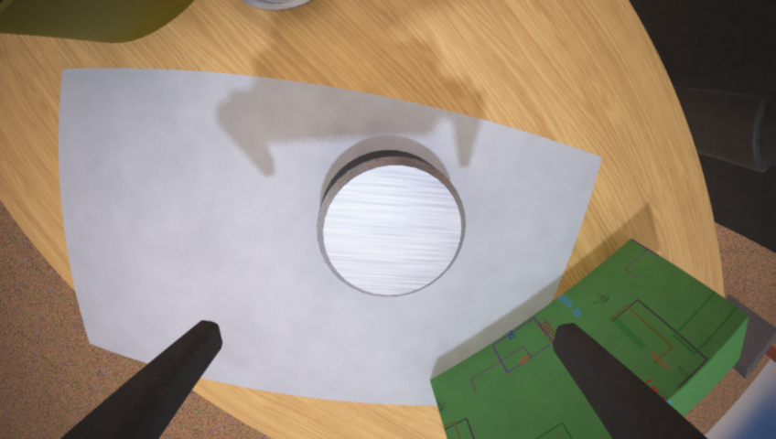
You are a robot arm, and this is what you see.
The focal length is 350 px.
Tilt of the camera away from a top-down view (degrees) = 20
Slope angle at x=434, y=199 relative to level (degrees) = 0
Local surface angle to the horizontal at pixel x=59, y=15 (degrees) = 90
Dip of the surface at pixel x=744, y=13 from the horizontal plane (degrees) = 90
